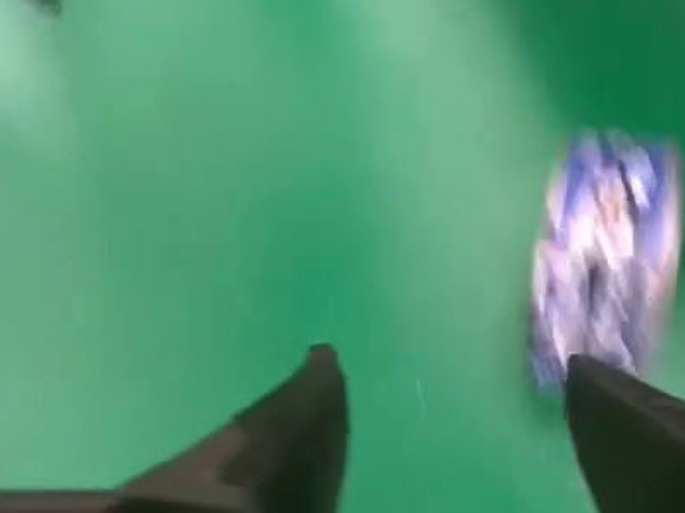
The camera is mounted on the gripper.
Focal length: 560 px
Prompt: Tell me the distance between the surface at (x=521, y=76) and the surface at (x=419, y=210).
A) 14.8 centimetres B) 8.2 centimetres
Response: B

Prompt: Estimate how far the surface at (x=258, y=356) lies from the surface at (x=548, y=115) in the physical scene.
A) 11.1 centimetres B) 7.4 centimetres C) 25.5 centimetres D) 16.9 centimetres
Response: D

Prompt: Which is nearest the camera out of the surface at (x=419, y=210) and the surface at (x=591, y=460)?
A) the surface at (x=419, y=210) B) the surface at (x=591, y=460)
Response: B

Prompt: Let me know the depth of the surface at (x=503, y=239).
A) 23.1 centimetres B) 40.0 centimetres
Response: A

